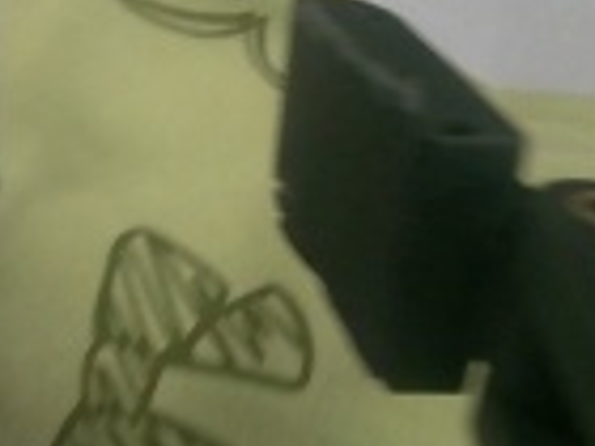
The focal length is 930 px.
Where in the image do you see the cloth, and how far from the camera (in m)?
[176, 74], 0.159 m

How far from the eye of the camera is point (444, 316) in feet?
0.307

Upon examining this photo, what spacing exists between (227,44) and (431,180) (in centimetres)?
8.7

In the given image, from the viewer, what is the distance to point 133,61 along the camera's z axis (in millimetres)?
156

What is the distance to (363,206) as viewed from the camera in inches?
3.82

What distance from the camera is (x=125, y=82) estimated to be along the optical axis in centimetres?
15.4

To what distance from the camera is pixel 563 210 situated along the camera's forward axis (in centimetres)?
8.5

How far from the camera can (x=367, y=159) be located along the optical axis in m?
0.095

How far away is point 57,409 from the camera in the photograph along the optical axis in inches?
5.15

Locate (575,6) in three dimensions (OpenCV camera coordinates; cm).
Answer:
(8.3, -6.8, 30.8)

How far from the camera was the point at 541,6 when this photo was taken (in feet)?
0.987

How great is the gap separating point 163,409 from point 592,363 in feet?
0.243

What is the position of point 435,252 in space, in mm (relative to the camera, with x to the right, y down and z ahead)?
(12, 3, 90)
